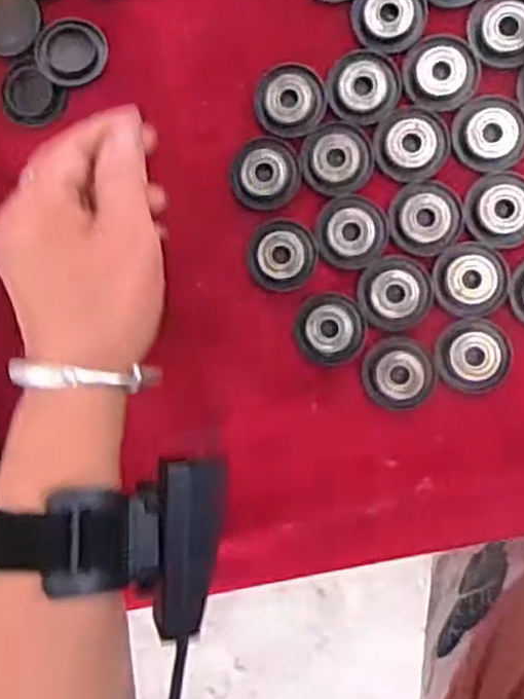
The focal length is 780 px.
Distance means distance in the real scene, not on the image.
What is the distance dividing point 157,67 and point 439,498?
24.2 cm

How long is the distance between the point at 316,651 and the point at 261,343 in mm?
947

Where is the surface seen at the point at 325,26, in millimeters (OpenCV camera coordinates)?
(29, -150, 345)

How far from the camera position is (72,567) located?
286mm

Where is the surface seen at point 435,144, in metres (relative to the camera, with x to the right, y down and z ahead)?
(0.077, -0.092, 0.337)

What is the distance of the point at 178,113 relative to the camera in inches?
14.14

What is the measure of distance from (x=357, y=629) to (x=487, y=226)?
97.7cm

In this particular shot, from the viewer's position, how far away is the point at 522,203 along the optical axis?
0.333 meters

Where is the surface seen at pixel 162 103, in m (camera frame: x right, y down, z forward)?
(-0.047, -0.116, 0.358)

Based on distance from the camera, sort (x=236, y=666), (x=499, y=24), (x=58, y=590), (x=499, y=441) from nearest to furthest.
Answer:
(x=58, y=590) < (x=499, y=24) < (x=499, y=441) < (x=236, y=666)

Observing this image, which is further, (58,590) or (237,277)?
(237,277)

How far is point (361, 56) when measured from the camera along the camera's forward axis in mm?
334

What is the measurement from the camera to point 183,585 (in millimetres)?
324

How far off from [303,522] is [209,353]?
0.091 m

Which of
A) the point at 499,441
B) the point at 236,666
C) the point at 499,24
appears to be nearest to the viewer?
the point at 499,24

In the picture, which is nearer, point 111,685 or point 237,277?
point 111,685

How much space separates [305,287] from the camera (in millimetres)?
366

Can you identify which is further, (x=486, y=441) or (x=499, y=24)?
(x=486, y=441)

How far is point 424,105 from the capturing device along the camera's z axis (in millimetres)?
335

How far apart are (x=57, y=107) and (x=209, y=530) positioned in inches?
8.24

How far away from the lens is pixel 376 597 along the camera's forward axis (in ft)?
3.925

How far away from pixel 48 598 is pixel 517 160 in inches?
10.06

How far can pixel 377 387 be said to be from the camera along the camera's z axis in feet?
1.178
